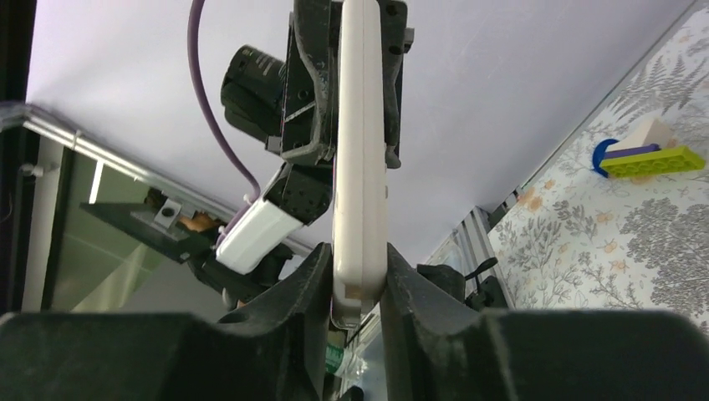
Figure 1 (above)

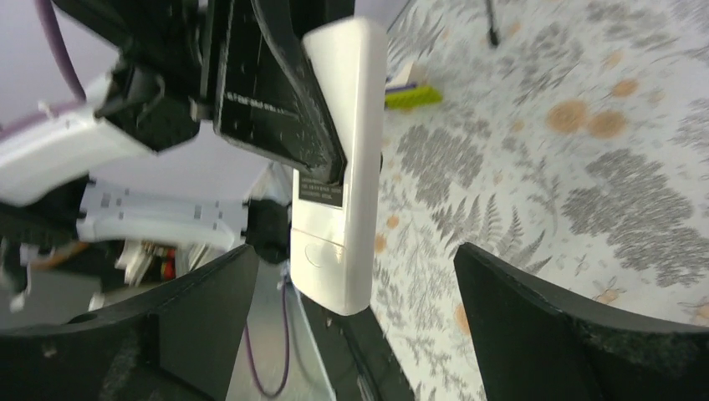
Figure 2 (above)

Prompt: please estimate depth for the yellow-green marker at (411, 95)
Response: 52.6 cm

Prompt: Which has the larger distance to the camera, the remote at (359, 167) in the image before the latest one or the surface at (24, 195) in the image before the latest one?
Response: the surface at (24, 195) in the image before the latest one

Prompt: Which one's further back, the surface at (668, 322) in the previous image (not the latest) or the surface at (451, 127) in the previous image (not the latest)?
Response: the surface at (451, 127) in the previous image (not the latest)

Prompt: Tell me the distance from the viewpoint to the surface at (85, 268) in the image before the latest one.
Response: 313.1 cm

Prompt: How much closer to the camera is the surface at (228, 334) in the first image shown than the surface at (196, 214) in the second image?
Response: 42.9 cm

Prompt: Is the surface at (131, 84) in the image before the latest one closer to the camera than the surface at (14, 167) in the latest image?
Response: no

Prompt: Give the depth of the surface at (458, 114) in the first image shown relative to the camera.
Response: 67.4 cm

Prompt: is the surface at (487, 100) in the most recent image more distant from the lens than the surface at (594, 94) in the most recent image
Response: yes

